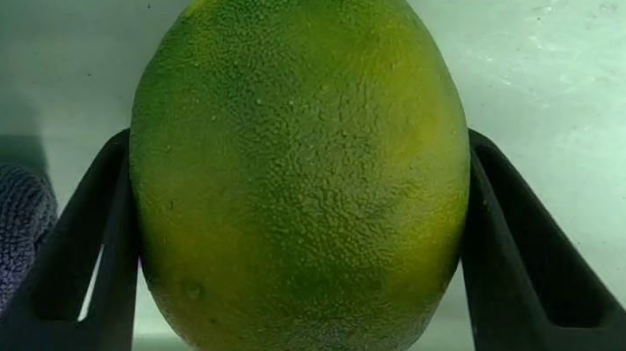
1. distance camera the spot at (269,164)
3.3 inches
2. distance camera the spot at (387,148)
3.4 inches
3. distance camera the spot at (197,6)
3.7 inches
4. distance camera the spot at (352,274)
3.6 inches
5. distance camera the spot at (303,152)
3.3 inches
